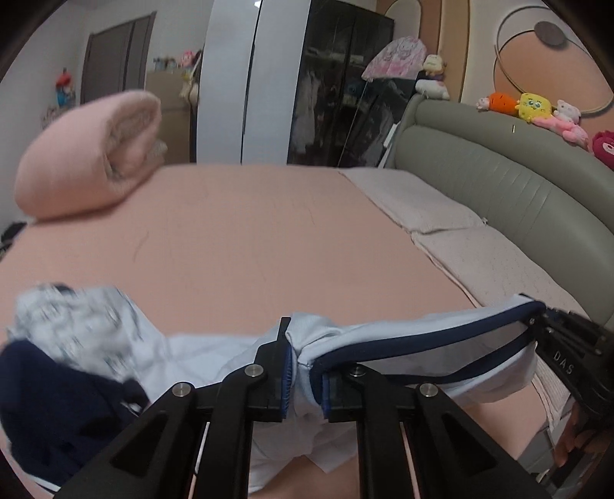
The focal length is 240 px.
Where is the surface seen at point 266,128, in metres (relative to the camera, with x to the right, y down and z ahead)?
(-0.302, -1.063, 1.630)

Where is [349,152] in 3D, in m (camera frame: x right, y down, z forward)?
(0.395, -0.995, 1.926)

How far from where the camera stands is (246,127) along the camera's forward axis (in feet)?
5.203

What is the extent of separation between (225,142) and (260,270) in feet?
5.211

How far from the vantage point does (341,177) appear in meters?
1.126

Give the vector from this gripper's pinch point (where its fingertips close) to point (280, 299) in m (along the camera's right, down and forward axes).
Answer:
(-0.044, 0.031, 0.291)

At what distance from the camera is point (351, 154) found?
1939 mm

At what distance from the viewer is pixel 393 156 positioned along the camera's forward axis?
129.8 centimetres

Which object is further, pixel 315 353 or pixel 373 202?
pixel 373 202

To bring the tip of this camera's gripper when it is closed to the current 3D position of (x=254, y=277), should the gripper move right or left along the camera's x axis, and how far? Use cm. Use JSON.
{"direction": "left", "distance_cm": 9.9}

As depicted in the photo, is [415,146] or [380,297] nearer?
[380,297]

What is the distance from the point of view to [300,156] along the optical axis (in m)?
1.869

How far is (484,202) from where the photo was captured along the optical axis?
2.405ft

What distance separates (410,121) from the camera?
1.126 metres

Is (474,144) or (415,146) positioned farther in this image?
(415,146)

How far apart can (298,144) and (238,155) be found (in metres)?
0.507

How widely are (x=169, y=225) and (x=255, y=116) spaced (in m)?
1.414

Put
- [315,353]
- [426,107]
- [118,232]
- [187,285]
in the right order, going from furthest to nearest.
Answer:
[426,107] > [118,232] > [187,285] > [315,353]

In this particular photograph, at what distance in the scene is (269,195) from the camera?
807 millimetres

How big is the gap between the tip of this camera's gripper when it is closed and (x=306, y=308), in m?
0.288

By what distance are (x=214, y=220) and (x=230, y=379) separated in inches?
24.01

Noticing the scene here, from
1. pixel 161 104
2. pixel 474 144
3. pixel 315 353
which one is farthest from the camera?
pixel 161 104

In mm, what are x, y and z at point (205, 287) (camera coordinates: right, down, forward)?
(-188, 46, 416)

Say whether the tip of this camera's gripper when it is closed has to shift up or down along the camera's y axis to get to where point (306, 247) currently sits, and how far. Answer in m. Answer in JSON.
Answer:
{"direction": "up", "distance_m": 0.072}

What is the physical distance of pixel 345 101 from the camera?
5.334ft

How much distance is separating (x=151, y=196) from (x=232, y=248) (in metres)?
0.489

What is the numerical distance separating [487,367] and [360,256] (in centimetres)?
47.5
